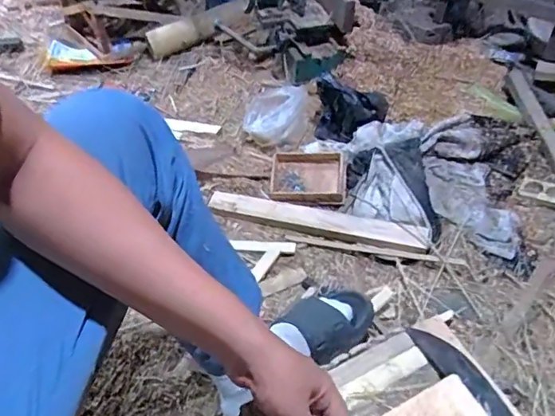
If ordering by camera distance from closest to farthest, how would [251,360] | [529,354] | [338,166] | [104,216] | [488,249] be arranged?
1. [104,216]
2. [251,360]
3. [529,354]
4. [488,249]
5. [338,166]

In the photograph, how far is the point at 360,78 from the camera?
1.306m

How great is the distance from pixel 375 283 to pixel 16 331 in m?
0.686

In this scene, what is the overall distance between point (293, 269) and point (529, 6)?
1011 mm

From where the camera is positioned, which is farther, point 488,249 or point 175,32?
point 175,32

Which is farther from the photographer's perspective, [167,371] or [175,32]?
[175,32]

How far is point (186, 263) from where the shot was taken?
17.23 inches

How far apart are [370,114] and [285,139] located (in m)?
0.196

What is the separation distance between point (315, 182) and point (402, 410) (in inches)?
24.94

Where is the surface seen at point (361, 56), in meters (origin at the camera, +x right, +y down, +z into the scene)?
(0.213, -0.385, 1.296)

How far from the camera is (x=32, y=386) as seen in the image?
1.300 ft

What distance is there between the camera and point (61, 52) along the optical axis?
5.185 ft

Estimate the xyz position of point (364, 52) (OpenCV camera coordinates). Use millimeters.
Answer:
(219, -393, 1295)

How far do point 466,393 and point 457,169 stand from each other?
0.689 m

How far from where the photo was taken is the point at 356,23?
4.256 ft

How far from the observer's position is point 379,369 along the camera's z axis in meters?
0.587

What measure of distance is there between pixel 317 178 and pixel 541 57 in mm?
863

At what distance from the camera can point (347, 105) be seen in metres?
1.148

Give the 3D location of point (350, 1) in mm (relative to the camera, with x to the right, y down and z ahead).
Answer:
(177, -503, 1241)

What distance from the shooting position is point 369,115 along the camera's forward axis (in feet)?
3.718

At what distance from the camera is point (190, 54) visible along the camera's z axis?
4.912 feet

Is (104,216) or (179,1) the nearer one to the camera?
(104,216)

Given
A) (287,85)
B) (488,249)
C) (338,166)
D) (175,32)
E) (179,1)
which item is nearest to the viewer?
(488,249)
